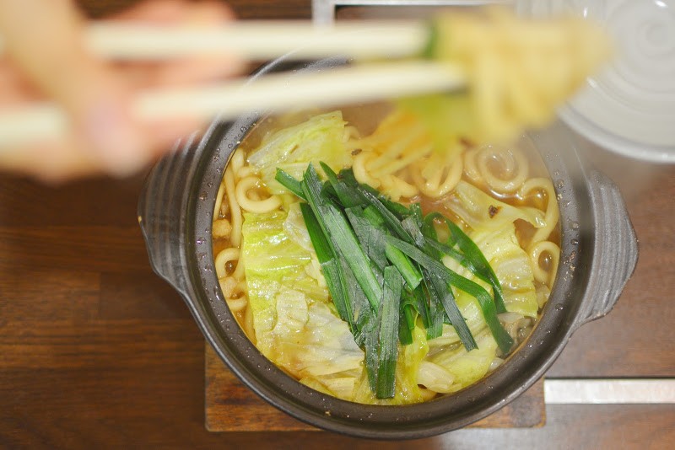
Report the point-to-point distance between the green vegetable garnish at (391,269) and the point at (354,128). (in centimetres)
About 7.6 cm.
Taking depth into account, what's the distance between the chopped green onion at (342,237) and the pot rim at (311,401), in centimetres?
About 8.1 cm.
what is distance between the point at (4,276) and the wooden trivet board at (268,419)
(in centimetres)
About 16.4 cm.
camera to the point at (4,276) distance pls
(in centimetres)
About 48.3 cm.
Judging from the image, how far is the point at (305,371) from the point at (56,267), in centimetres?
About 15.1 cm.
